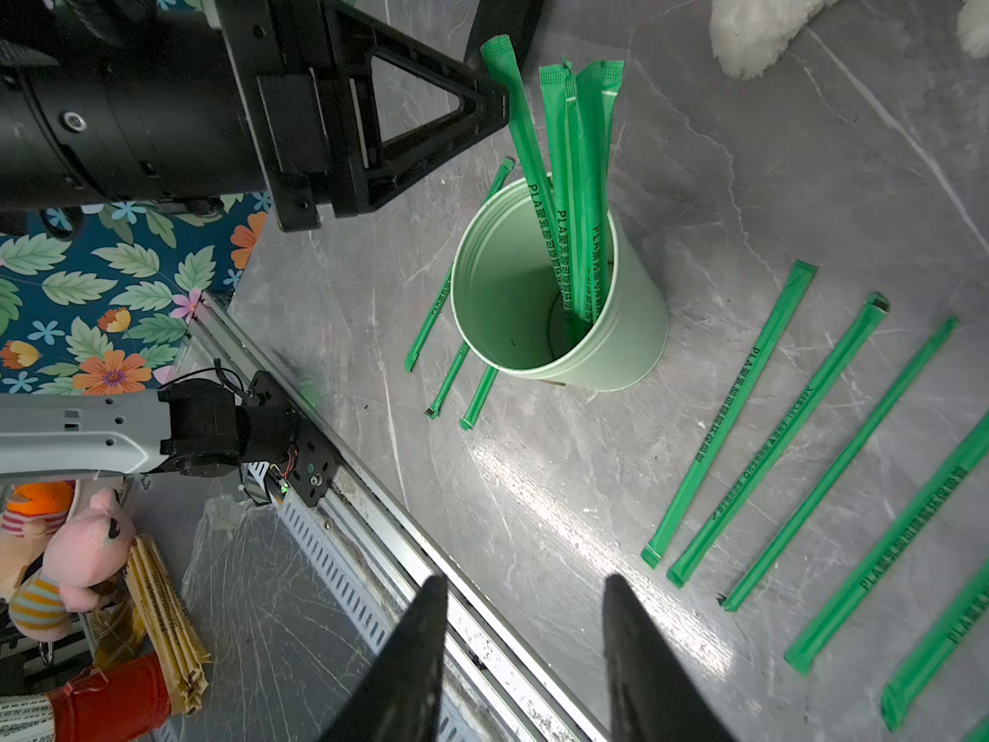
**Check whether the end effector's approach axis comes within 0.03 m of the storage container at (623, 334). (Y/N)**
N

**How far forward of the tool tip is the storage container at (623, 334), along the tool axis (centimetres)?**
Something like 16.0 cm.

